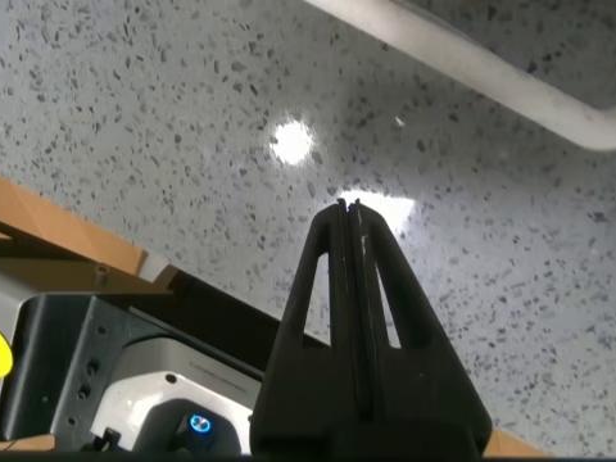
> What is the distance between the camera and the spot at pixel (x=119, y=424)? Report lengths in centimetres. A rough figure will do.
29 centimeters
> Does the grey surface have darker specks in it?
Yes, the grey surface is covered in darker specks.
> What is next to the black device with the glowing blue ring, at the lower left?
A white casing is next to the black part with the glowing blue ring.
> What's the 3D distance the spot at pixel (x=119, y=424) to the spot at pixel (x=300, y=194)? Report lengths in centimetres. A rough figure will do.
24 centimeters
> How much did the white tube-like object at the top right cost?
The photo can't show what the white tube-like object cost, so I can't tell.
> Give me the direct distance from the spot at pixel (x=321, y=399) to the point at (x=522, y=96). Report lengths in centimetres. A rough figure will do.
9 centimeters
